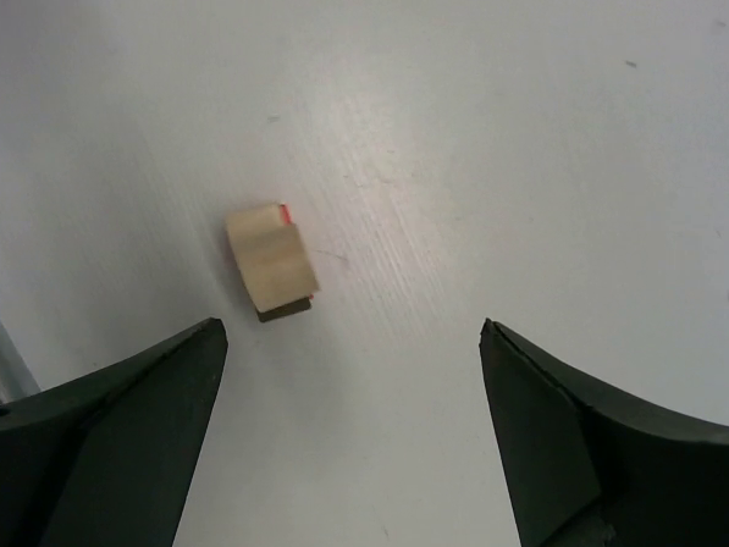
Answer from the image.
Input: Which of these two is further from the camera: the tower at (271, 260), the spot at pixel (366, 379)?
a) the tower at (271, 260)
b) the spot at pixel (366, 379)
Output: b
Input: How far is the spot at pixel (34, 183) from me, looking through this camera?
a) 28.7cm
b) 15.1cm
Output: a
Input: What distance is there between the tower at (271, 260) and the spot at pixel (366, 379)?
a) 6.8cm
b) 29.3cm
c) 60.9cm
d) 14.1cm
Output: d
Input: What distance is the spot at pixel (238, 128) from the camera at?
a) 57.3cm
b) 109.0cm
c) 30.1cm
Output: c
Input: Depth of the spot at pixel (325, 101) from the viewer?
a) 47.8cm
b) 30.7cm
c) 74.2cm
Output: b
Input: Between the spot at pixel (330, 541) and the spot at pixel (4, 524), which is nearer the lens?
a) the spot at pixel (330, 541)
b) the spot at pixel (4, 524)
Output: b
